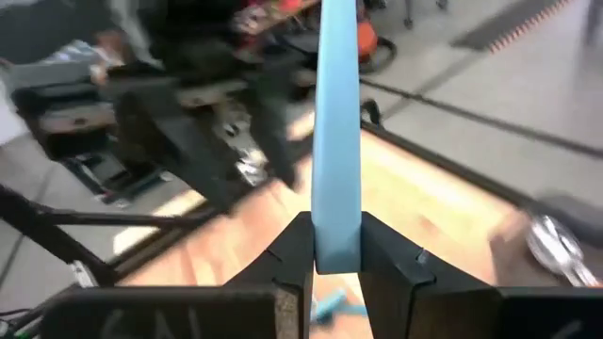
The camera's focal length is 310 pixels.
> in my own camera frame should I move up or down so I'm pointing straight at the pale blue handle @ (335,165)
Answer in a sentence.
Camera frame says up.
